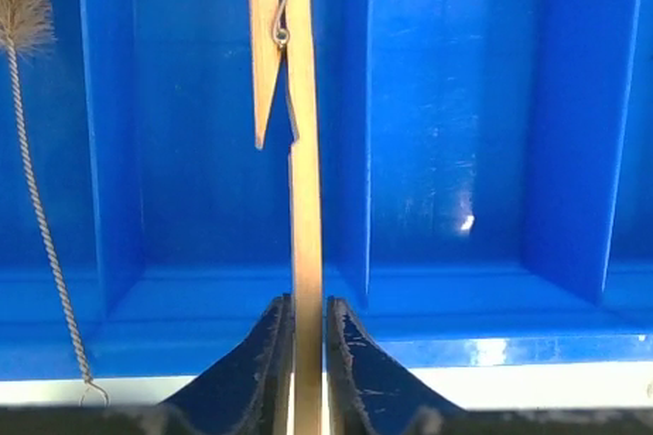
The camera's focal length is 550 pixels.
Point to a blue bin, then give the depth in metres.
column 583, row 116, 0.19 m
